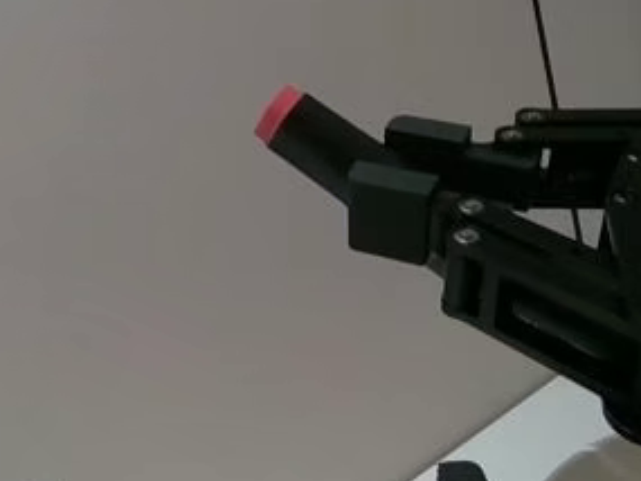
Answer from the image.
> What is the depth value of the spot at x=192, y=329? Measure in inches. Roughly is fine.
Approximately 14 inches.
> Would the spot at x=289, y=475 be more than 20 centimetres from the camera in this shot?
yes
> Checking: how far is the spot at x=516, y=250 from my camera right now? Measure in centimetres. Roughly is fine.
About 15 centimetres.
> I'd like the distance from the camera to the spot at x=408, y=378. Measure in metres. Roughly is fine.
Around 0.42 metres.
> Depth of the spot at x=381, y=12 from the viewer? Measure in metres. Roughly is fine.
0.39 metres.
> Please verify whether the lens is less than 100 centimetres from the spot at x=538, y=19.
yes
